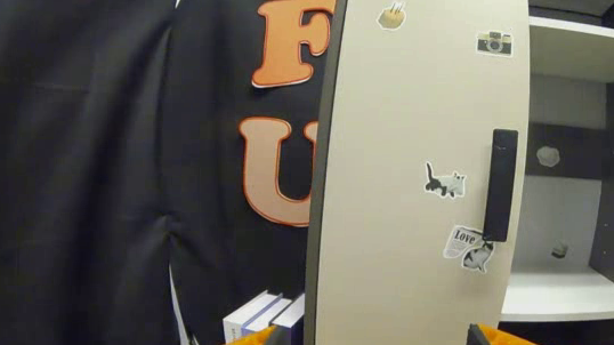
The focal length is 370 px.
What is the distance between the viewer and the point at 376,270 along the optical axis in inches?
18.33

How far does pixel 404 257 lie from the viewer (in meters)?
0.451

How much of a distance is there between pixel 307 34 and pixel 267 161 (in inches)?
16.03

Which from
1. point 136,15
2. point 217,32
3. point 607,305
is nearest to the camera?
point 607,305

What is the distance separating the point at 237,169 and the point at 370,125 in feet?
2.053

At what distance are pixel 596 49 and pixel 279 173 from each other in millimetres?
796

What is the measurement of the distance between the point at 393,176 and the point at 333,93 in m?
0.147

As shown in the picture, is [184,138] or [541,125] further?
[184,138]

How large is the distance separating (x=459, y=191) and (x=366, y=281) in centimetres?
18.5

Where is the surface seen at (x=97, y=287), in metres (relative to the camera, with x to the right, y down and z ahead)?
(-0.602, 0.362, 0.861)

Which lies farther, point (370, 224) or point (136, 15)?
point (136, 15)

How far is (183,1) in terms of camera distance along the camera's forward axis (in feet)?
3.401

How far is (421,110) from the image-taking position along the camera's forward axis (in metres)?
0.434

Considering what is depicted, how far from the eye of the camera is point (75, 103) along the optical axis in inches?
30.18

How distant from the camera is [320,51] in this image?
0.931 metres

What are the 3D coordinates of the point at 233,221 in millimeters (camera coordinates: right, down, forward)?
(-215, 158, 1032)

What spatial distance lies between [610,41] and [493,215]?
35.0 cm

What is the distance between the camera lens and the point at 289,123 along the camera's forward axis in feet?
3.155

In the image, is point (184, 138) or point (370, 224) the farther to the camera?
point (184, 138)

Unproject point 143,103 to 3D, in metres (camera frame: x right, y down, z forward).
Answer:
(-0.486, -0.216, 0.977)

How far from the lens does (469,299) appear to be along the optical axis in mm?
423

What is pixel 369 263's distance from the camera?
0.468 meters

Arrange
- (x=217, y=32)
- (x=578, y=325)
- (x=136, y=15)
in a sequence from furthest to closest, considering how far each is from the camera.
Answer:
(x=217, y=32)
(x=136, y=15)
(x=578, y=325)
